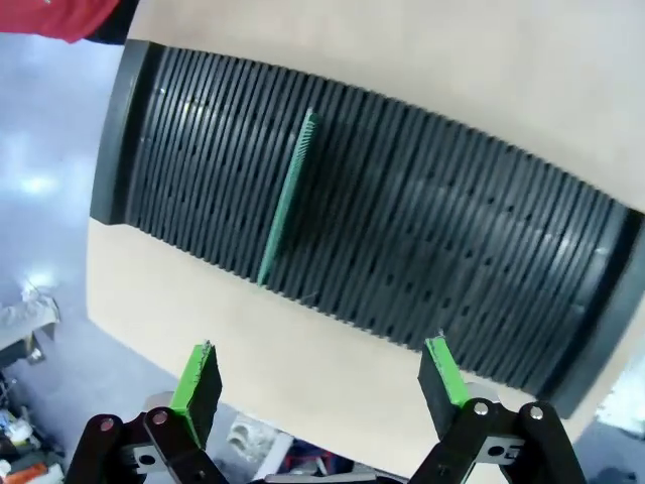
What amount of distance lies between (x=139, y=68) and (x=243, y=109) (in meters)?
0.110

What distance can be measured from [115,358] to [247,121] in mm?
1954

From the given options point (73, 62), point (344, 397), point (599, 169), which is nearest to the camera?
point (599, 169)

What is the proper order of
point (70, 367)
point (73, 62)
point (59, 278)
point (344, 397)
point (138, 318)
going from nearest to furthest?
1. point (344, 397)
2. point (138, 318)
3. point (73, 62)
4. point (59, 278)
5. point (70, 367)

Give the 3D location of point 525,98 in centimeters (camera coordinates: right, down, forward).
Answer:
(16.0, -11.7, 23.9)

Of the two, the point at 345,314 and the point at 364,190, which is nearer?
the point at 364,190

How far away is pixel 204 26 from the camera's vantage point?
28.9cm

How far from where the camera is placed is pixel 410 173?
259 millimetres

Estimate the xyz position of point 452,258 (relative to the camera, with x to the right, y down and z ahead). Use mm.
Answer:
(96, 8, 259)

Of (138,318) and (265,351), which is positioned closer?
(265,351)

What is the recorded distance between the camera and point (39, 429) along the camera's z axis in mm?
2428

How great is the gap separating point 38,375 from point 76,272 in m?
1.313

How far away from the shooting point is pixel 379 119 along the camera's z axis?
0.256m

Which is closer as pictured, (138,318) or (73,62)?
(138,318)

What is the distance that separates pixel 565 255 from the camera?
234 mm

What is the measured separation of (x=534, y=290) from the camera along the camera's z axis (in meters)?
0.246

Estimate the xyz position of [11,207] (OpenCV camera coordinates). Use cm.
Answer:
(-204.8, -26.6, 176.8)

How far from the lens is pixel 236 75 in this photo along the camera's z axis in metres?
0.270

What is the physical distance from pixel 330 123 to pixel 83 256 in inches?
72.95

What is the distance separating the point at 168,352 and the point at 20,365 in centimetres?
311.3

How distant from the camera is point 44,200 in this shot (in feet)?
5.385

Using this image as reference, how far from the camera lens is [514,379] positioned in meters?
0.263

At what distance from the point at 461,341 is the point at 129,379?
1998 millimetres
